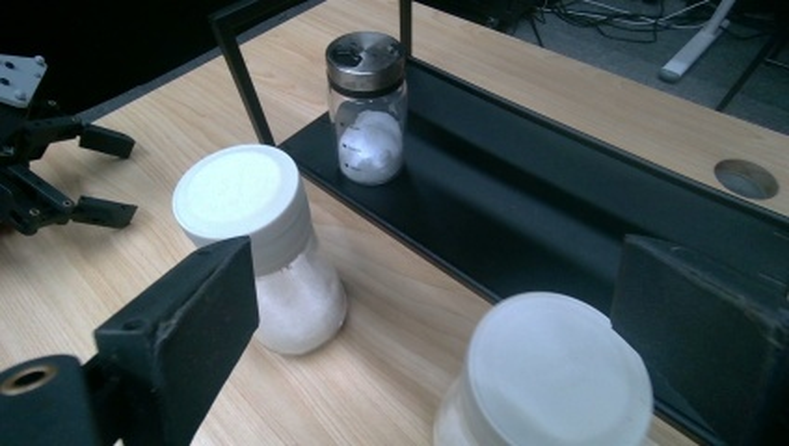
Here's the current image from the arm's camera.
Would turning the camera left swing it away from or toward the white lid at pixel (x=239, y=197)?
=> toward
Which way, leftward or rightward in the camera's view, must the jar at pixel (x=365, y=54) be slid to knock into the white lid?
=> leftward
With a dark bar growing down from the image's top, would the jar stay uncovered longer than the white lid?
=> no
